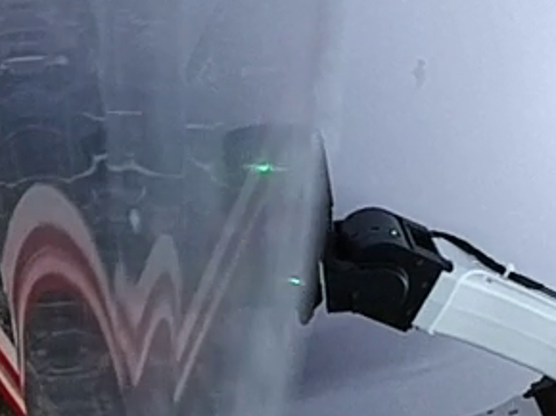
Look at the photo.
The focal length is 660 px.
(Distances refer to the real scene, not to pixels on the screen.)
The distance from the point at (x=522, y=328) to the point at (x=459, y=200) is 25.3 cm.
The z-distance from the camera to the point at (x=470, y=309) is 45.4 cm.
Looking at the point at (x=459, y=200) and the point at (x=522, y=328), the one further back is the point at (x=459, y=200).
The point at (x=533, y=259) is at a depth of 70.9 cm.
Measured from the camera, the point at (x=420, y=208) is 70.2 cm away.
